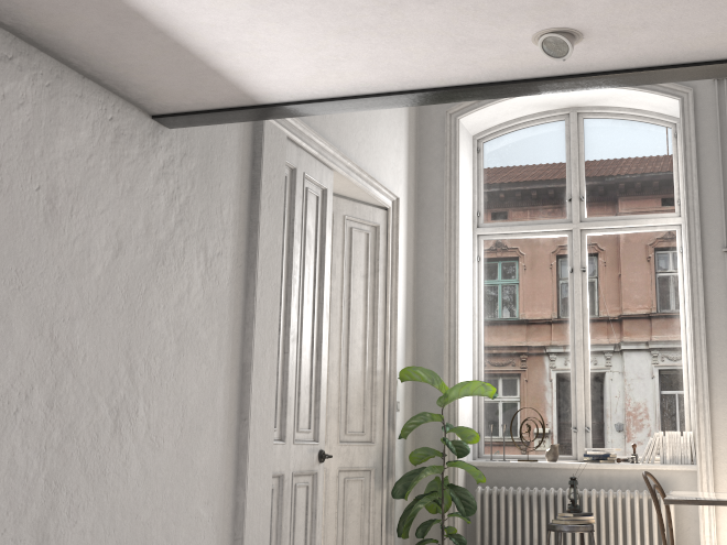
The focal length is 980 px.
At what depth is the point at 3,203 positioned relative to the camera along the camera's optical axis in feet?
11.3

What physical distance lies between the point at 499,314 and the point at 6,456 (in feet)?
17.6

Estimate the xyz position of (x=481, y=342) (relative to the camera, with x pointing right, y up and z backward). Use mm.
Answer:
(999, -593, -8223)

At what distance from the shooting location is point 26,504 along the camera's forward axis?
352 cm

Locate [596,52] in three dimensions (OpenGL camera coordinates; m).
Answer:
(0.85, 0.80, -3.48)

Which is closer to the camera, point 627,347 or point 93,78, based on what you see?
point 93,78

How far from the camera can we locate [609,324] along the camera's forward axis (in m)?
7.90

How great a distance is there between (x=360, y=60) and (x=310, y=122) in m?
2.43

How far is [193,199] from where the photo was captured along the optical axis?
4.66 metres

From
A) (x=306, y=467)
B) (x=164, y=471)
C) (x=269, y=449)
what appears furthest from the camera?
(x=306, y=467)

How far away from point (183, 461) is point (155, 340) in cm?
60

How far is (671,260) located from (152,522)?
505 cm

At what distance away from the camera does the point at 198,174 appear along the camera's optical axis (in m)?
4.72

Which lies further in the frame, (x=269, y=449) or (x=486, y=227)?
(x=486, y=227)

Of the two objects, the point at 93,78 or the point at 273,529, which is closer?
the point at 93,78

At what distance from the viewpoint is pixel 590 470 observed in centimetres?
754

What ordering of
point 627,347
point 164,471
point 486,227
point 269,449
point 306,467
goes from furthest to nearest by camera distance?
point 486,227
point 627,347
point 306,467
point 269,449
point 164,471

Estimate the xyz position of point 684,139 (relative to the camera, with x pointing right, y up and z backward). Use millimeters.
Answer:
(2493, 1033, -7427)

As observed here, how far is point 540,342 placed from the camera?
318 inches

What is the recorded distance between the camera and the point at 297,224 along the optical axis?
19.2 feet

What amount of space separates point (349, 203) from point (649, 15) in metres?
4.10

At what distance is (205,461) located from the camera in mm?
4695

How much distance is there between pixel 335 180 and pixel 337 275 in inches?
27.9
